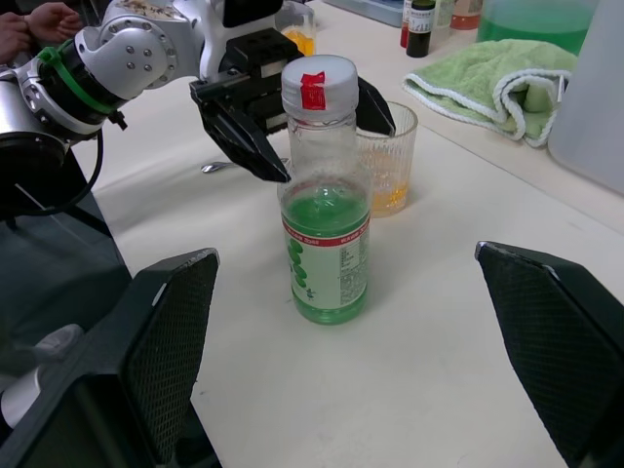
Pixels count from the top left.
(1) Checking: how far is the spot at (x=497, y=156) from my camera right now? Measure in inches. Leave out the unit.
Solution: 17.9
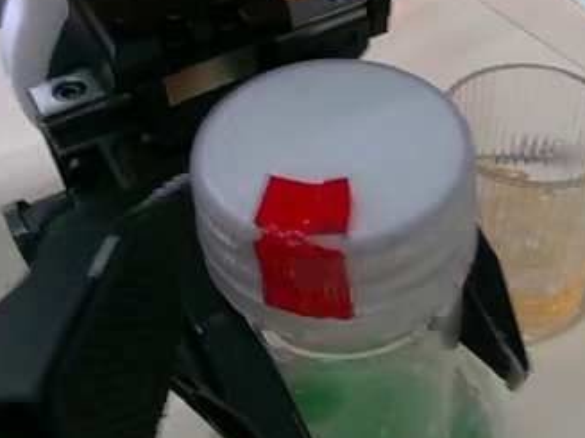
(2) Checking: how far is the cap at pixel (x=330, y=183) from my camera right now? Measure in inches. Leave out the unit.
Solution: 3.4
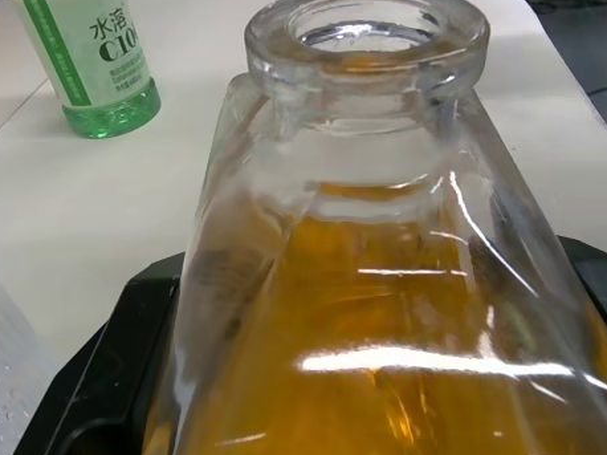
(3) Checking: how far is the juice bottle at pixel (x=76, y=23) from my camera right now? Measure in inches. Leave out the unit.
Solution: 11.6
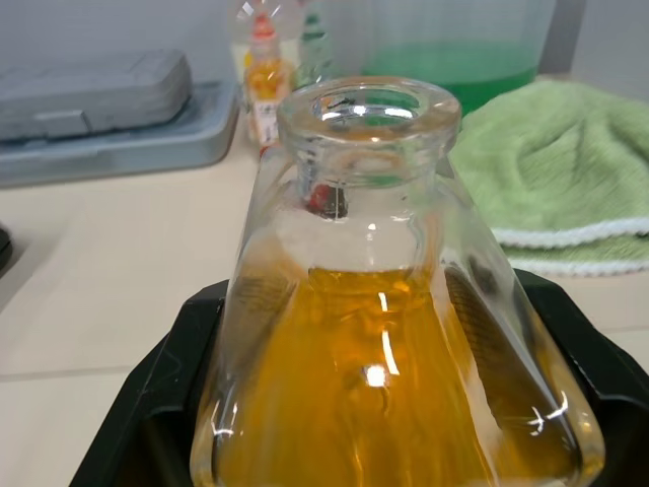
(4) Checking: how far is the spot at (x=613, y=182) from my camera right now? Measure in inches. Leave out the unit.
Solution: 9.2
